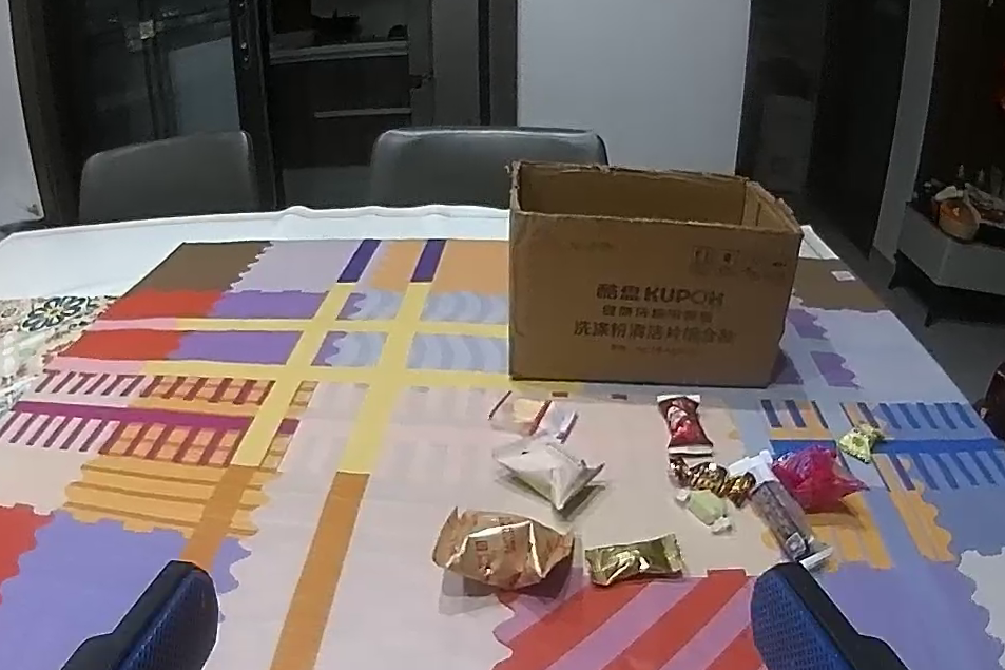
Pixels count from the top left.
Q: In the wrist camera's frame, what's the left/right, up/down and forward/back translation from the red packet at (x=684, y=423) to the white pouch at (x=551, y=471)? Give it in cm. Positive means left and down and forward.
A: [10.6, 2.7, -5.0]
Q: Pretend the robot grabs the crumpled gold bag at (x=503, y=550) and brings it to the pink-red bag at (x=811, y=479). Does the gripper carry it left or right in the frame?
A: right
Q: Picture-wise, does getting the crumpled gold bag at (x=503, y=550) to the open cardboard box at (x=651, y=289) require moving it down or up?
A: up
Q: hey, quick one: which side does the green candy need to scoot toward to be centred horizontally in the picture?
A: left
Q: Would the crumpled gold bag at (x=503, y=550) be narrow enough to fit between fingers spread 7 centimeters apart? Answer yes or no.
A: Yes.
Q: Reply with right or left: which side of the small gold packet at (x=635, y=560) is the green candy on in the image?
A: right
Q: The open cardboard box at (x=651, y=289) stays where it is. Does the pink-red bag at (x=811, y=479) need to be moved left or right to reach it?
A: left
